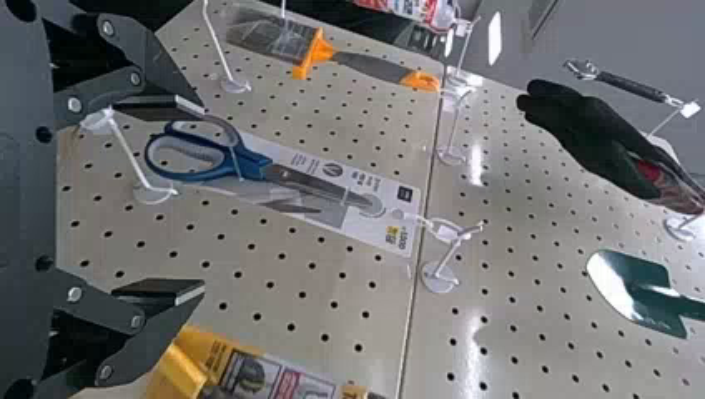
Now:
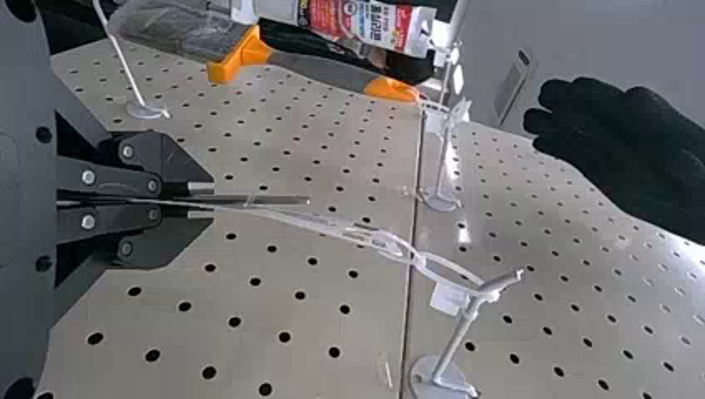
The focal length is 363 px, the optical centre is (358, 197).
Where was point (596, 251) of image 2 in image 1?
[561, 196]
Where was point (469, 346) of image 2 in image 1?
[458, 257]
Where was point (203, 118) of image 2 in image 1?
[276, 91]
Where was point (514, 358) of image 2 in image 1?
[485, 265]
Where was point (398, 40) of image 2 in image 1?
[426, 14]
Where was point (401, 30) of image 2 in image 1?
[429, 6]
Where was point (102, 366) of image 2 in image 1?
[258, 260]
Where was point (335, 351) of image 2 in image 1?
[378, 257]
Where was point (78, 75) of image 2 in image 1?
[178, 53]
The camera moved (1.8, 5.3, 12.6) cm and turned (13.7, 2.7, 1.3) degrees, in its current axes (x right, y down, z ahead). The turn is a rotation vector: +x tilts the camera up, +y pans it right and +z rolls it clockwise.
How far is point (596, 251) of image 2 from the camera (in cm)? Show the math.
Match in image 1: (561, 196)
Lens distortion: small
Without the rotation = (561, 196) rotated by (-13.7, -2.7, -1.3) degrees = (545, 279)
Parallax in x = 545 - 596 = -51 px
Pixels from centre = 545 - 358 = 187 px
Depth = (focal length * move right - pixels from centre * move ahead) / parallax = (363 * 1.8 - 187 * 12.6) / (-51) = (653.4 - 2356.2) / (-51) = -1702.8 / (-51) = 33.4 cm
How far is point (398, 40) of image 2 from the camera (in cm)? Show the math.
Match in image 1: (426, 14)
Lens distortion: small
Without the rotation = (426, 14) rotated by (-13.7, -2.7, -1.3) degrees = (401, 113)
Parallax in y = 113 - 40 = 73 px
Pixels from centre = 113 - 197 = -84 px
Depth = (focal length * move down - pixels from centre * move ahead) / parallax = (363 * 5.3 - (-84) * 12.6) / 73 = (1923.9 - (-1058.4)) / 73 = 2982.3 / 73 = 40.9 cm
